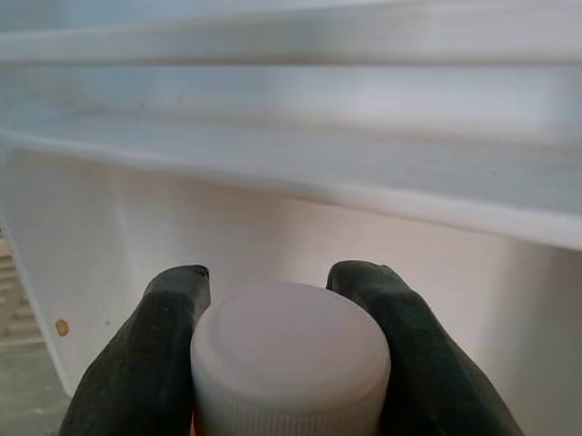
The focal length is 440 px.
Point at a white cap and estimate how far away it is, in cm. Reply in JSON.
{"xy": [289, 359], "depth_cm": 5.9}
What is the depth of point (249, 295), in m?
0.072
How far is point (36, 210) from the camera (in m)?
0.289
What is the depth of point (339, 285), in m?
0.086
